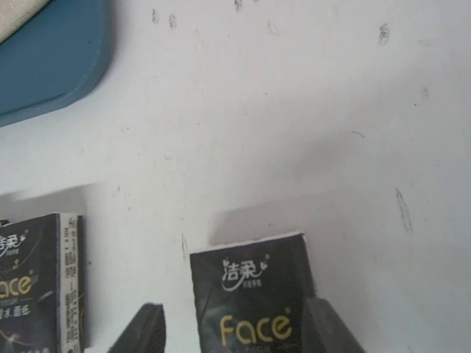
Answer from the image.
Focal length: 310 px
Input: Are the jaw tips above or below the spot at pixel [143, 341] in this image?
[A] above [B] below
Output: A
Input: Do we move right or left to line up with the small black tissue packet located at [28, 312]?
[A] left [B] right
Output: A
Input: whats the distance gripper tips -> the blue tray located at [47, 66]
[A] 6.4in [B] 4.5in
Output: A
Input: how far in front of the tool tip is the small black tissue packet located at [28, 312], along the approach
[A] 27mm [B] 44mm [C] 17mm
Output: A
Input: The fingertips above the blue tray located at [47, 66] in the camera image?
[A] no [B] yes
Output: A
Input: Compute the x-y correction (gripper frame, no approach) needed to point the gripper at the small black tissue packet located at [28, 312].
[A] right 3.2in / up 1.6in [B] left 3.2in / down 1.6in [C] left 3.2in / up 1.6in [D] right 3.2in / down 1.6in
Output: B
